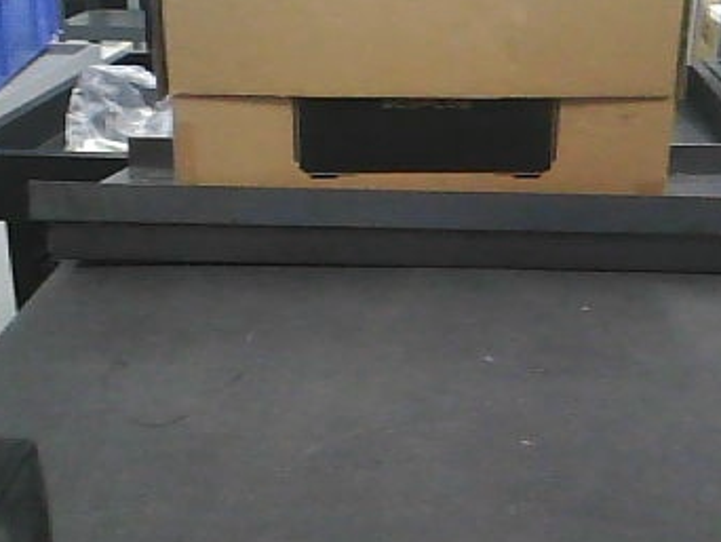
- I need to know: is the spot at pixel (20, 163) nearer the camera than the spot at pixel (355, 296) is? True or false?
- false
- I need to know: is the spot at pixel (519, 144) nearer the camera than the spot at pixel (582, 355) is? True or false?
- false
- Not the pixel distance, the real one: how far is the spot at pixel (355, 296) from the spot at pixel (637, 98)? Answer in a sentence.
- Measured in 3D, the distance from the spot at pixel (355, 296) to the spot at pixel (637, 98) is 313 millimeters.
- The spot at pixel (544, 195) from the spot at pixel (169, 5), distance? Answer in a sentence.
- A straight line from the spot at pixel (544, 195) to the spot at pixel (169, 5) would be 367 millimeters long.
